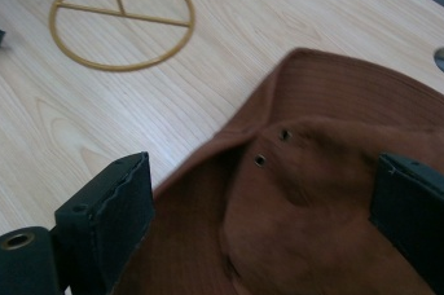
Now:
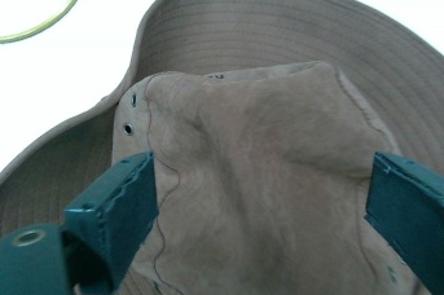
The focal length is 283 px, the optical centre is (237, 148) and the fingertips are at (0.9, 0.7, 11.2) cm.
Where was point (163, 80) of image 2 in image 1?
[329, 122]
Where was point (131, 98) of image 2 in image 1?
[280, 134]
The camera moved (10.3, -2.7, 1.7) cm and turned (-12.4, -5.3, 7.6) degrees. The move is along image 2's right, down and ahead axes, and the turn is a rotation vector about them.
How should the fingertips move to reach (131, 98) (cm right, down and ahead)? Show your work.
Same point in image 1: (280, 134)
Lens distortion: small
Without the rotation = (280, 134) rotated by (12.4, 5.3, -7.6) degrees = (303, 62)
Disparity in x = 303 - 131 = 172 px
Pixels from centre = 303 - 237 = 66 px
Depth = (focal length × move right - pixels from centre × move ahead) / disparity = (283 × 10.3 - 66 × 1.7) / 172 = (2914.9 - 112.2) / 172 = 2802.7 / 172 = 16.3 cm
Right of the camera = (x - centre x) × depth / focal length = (131 - 237) × 16.3 / 283 = -6.1 cm
Down from the camera = (y - centre y) × depth / focal length = (98 - 148) × 16.3 / 283 = -2.9 cm
From the fingertips = (right, down, depth) - fingertips = (-6.1, -2.9, 16.3) - (0.9, 0.7, 11.2) = (-7.0, -3.6, 5.1) cm
Would closing now pinch that exact spot? no
